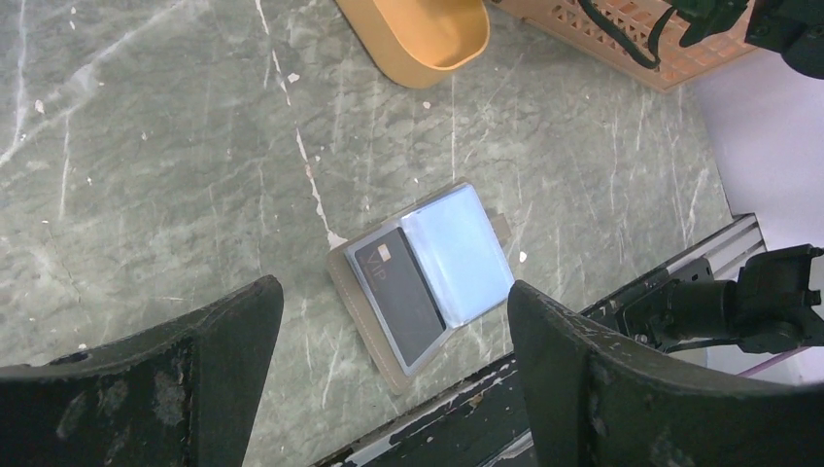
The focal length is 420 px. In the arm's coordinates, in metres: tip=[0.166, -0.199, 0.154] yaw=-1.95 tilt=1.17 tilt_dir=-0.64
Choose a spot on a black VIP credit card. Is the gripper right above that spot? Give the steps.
Black VIP credit card: at (407, 308)
Spot straight below the gripper: (283, 301)
Offset right in the picture ≈ 0.077 m
Offset up in the picture ≈ -0.004 m
Picture right, in the arm's axes = (cos(yaw), sin(yaw)) = (cos(-1.95), sin(-1.95)) = (-0.370, -0.929)
Picture up, in the arm's axes = (-sin(yaw), cos(yaw)) = (0.929, -0.370)
Move = offset right × picture right + offset up × picture up = 0.077 × (-0.370, -0.929) + (-0.004) × (0.929, -0.370) = (-0.032, -0.070) m
Target = tip + move = (0.166, -0.199) + (-0.032, -0.070) = (0.134, -0.269) m
Distance to move = √((-0.032)² + (-0.070)²) = 0.077 m
Lined up (within 0.02 m)? 0.077 ≥ 0.02, so no
